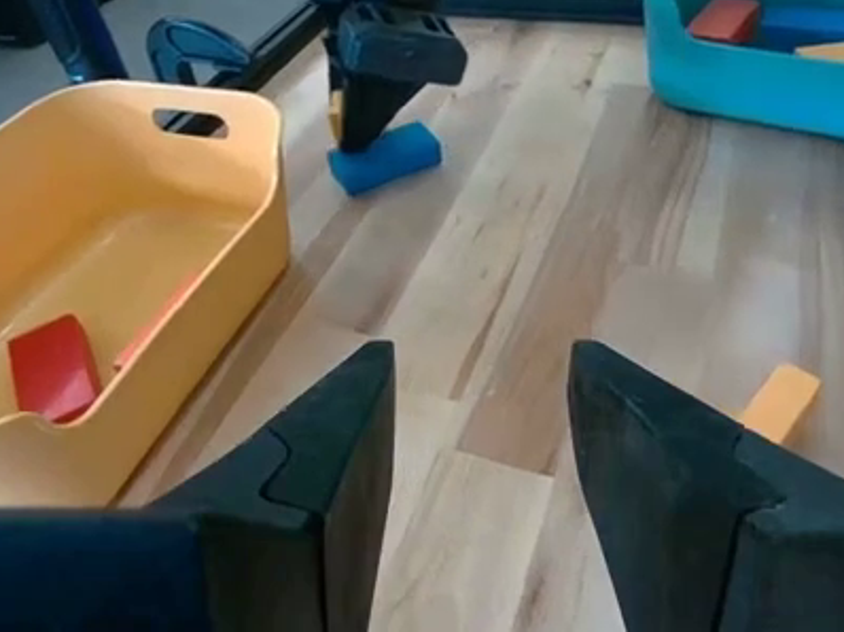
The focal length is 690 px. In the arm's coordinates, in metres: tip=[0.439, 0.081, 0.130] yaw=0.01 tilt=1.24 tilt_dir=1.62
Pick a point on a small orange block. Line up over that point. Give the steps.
Small orange block: pixel (787, 395)
Going straight down, the gripper lands: below the picture
Gap right in the picture ≈ 0.096 m
Gap up in the picture ≈ 0.073 m
Picture right, in the arm's axes = (cos(yaw), sin(yaw)) = (cos(0.01), sin(0.01)) = (1.000, 0.010)
Picture up, in the arm's axes = (-sin(yaw), cos(yaw)) = (-0.010, 1.000)
Move = gap right × picture right + gap up × picture up = 0.096 × (1.000, 0.010) + 0.073 × (-0.010, 1.000) = (0.095, 0.074) m
Target = tip + move = (0.439, 0.081) + (0.095, 0.074) = (0.534, 0.155) m
Distance to move = √(0.095² + 0.074²) = 0.120 m
Lined up to begin with (within 0.02 m)? 0.120 ≥ 0.02, so no
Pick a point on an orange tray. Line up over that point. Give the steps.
Orange tray: pixel (94, 215)
Going straight down, the gripper lands: below the picture
Gap right in the picture ≈ -0.206 m
Gap up in the picture ≈ 0.231 m
Picture right, in the arm's axes = (cos(yaw), sin(yaw)) = (cos(0.01), sin(0.01)) = (1.000, 0.010)
Picture up, in the arm's axes = (-sin(yaw), cos(yaw)) = (-0.010, 1.000)
Move = gap right × picture right + gap up × picture up = -0.206 × (1.000, 0.010) + 0.231 × (-0.010, 1.000) = (-0.208, 0.229) m
Target = tip + move = (0.439, 0.081) + (-0.208, 0.229) = (0.231, 0.310) m
Distance to move = √((-0.208)² + 0.229²) = 0.309 m
Lined up to begin with (within 0.02 m)? 0.309 ≥ 0.02, so no
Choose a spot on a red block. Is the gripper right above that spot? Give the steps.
Red block: pixel (56, 380)
Going straight down, the gripper lands: below the picture
Gap right in the picture ≈ -0.181 m
Gap up in the picture ≈ 0.117 m
Picture right, in the arm's axes = (cos(yaw), sin(yaw)) = (cos(0.01), sin(0.01)) = (1.000, 0.010)
Picture up, in the arm's axes = (-sin(yaw), cos(yaw)) = (-0.010, 1.000)
Move = gap right × picture right + gap up × picture up = -0.181 × (1.000, 0.010) + 0.117 × (-0.010, 1.000) = (-0.182, 0.115) m
Target = tip + move = (0.439, 0.081) + (-0.182, 0.115) = (0.257, 0.196) m
Distance to move = √((-0.182)² + 0.115²) = 0.215 m
Lined up (within 0.02 m)? 0.215 ≥ 0.02, so no
